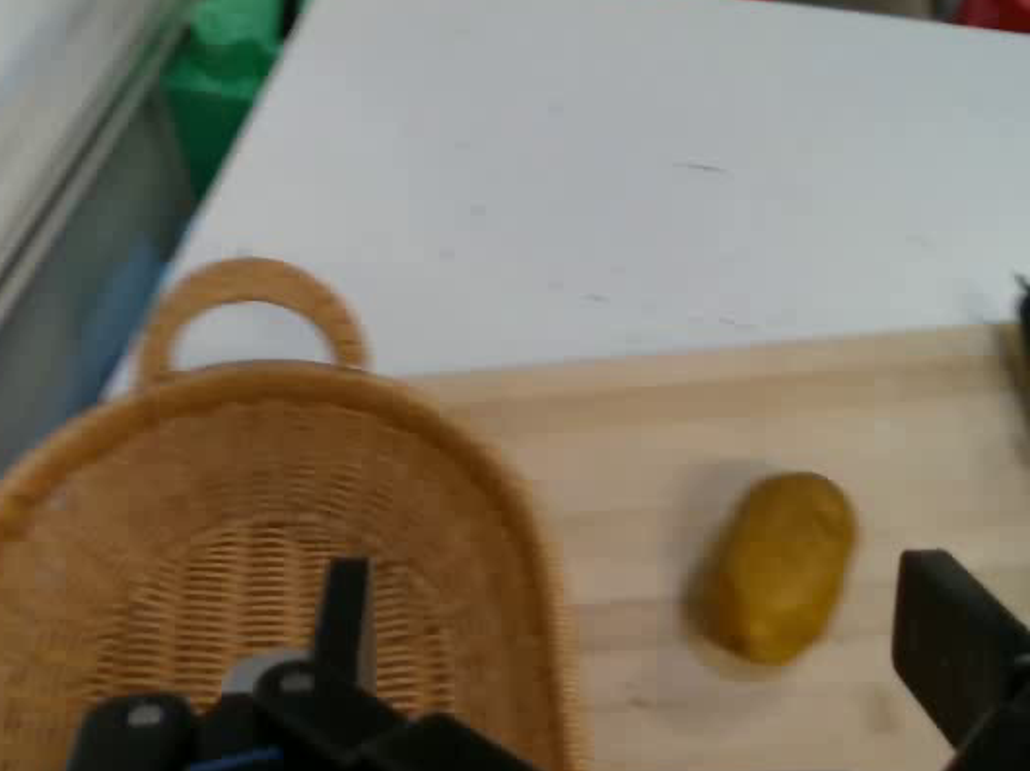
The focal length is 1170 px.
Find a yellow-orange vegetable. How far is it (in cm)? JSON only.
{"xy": [784, 568], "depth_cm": 49.9}
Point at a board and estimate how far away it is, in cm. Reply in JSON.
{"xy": [661, 463], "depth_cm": 59.4}
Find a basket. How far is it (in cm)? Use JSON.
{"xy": [234, 523], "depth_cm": 57.1}
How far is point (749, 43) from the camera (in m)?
0.79
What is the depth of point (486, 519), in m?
0.53
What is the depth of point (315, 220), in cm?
72.1
